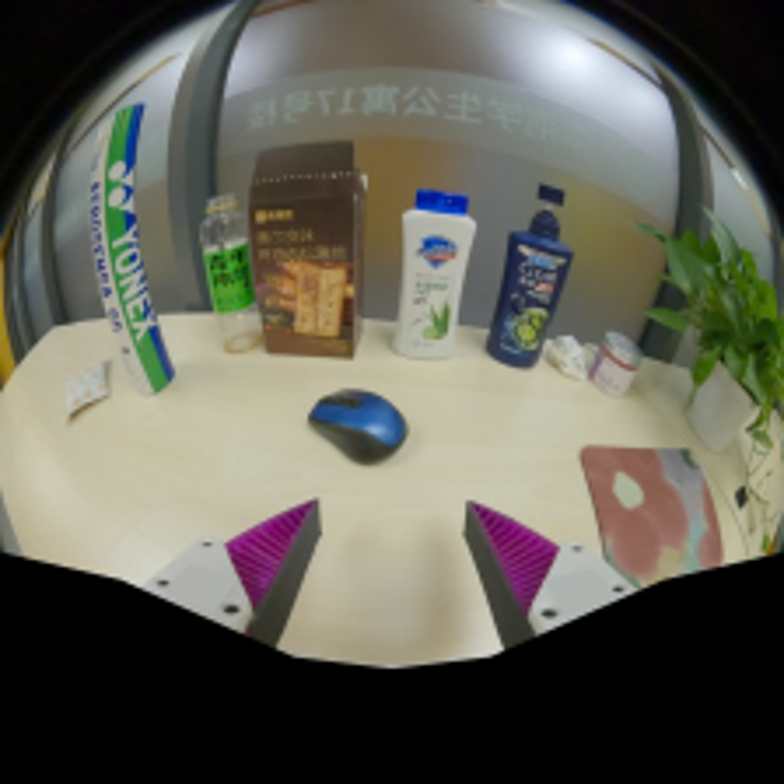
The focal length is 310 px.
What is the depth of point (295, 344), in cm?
36.4
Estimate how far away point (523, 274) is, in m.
0.307
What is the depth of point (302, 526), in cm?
12.4
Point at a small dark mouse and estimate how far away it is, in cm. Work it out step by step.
Location: (362, 425)
Opposite edges: (340, 445), (379, 400)
Apparent size = √((379 − 340)² + (445 − 400)²) = 60 px
Physical size ≈ 5.0 cm
Distance from the camera = focal length × physical size ÷ apparent size = 310 × 5.0 ÷ 60 = 25.8 cm
